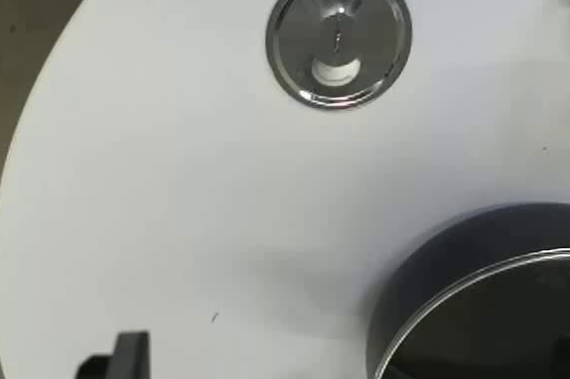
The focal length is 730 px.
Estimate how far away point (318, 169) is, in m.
0.565
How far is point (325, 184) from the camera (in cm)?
57.0
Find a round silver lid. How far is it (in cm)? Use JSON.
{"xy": [339, 29], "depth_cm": 51.3}
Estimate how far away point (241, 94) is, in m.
0.546
